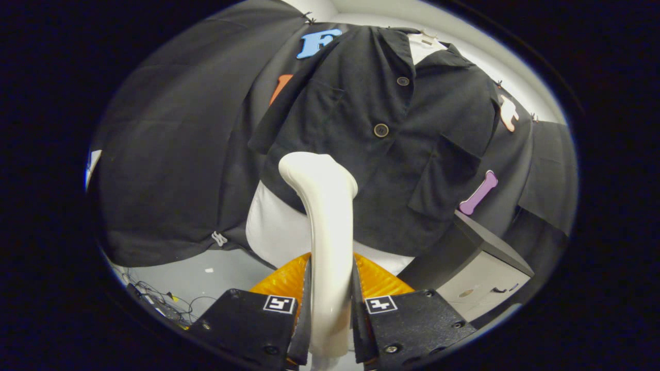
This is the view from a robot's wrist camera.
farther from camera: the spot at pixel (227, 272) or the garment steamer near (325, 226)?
The spot at pixel (227, 272).
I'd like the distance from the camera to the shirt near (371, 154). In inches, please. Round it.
About 10 in.
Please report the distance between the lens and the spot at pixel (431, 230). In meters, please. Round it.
About 0.25 m.
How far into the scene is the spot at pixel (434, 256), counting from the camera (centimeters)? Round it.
About 25 cm.
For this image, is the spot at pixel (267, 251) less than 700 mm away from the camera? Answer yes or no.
Yes.
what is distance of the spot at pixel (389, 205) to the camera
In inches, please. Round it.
About 10 in.
